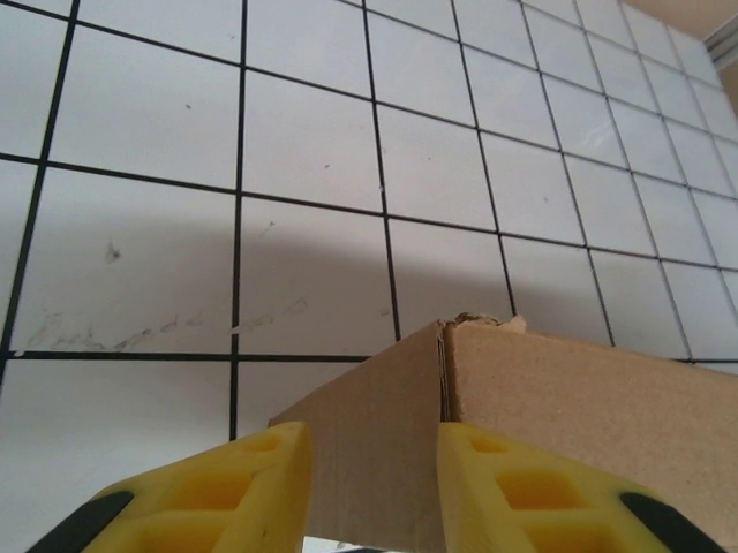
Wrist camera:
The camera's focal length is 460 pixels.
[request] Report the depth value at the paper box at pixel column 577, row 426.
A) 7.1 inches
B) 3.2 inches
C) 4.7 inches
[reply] C
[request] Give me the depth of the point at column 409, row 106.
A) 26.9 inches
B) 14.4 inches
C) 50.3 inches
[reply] B
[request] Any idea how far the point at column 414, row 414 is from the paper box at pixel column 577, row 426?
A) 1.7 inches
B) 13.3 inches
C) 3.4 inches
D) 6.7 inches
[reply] A
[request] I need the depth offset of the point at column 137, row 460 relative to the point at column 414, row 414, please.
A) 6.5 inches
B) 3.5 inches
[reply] B
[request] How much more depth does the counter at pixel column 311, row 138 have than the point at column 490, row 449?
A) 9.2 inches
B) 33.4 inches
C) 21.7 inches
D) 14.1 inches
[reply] A
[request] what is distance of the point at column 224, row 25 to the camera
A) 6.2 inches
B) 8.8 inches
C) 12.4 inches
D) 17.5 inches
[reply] C
